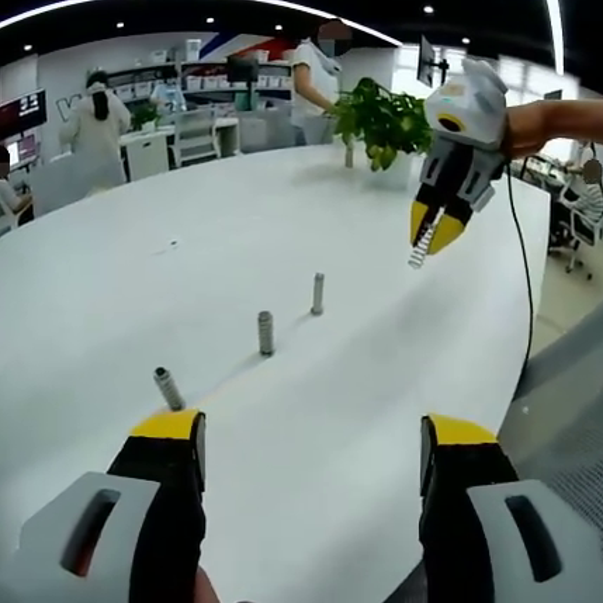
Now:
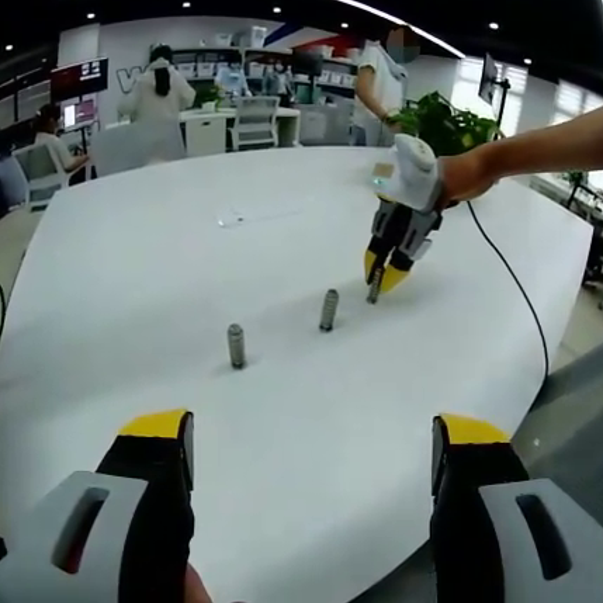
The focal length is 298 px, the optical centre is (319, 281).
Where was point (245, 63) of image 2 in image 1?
[182, 78]
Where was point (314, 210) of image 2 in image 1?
[253, 219]
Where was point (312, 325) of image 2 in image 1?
[257, 347]
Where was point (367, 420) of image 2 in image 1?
[329, 447]
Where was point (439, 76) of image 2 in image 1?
[374, 66]
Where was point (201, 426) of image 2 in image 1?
hidden
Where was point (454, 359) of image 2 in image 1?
[419, 360]
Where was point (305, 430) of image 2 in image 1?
[262, 467]
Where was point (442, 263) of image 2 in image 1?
[394, 255]
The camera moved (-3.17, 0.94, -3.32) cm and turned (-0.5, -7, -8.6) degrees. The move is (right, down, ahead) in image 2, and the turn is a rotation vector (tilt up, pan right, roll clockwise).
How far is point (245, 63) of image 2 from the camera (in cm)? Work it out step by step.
Match in image 1: (182, 78)
Lens distortion: too large to triangulate
Estimated depth ≈ 440.4 cm
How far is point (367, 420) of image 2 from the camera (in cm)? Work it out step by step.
Match in image 1: (329, 447)
Lens distortion: too large to triangulate
Estimated depth ≈ 26.8 cm
